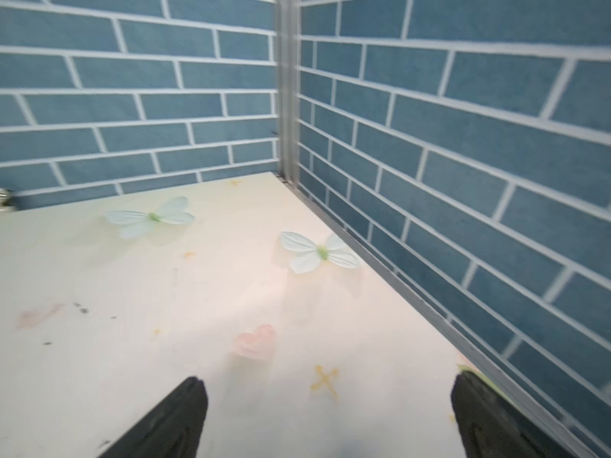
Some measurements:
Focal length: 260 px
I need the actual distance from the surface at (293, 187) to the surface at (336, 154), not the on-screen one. 5.7 inches
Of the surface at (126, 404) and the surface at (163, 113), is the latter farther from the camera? yep
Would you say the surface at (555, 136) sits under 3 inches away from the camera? nope
